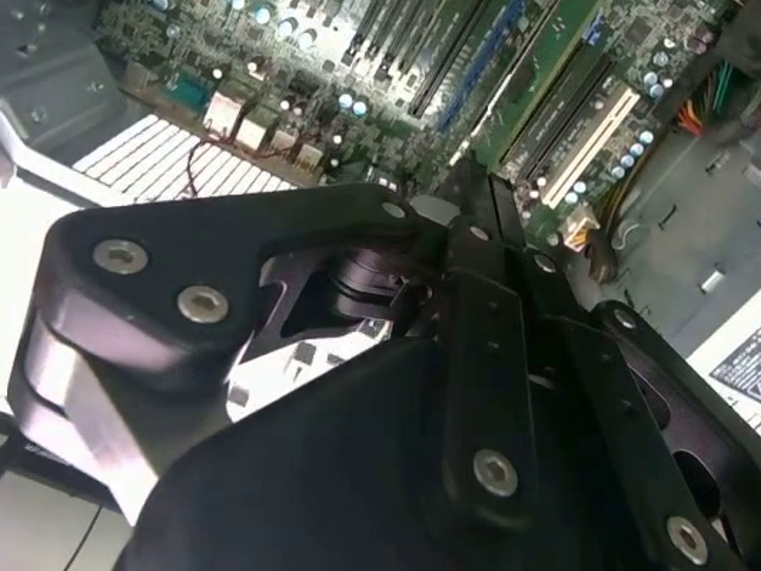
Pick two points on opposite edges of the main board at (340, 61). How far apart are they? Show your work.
Physical size ≈ 32.4 cm
Endpoints: (123, 61), (691, 61)
Size in pixels = 691 - 123 = 568 px
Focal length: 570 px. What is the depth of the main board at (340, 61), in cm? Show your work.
Depth = focal length · physical size / size in pixels = 570 · 32.4 / 568 = 32.5 cm
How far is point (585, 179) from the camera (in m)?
0.361
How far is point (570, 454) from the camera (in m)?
0.082
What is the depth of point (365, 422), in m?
0.072
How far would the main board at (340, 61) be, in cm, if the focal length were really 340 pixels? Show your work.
Depth = focal length · physical size / size in pixels = 340 · 32.4 / 568 = 19.4 cm
